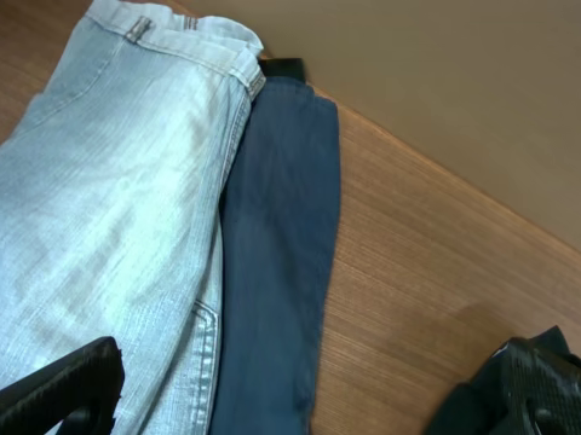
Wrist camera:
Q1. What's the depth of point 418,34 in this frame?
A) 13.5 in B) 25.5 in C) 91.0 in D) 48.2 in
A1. A

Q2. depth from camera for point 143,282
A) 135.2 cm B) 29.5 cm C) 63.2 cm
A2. B

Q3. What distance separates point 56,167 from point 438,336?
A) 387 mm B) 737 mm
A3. A

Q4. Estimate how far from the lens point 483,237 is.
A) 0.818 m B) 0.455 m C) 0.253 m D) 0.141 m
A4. B

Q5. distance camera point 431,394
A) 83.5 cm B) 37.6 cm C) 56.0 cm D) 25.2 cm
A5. B

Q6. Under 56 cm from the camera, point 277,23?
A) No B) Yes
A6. B

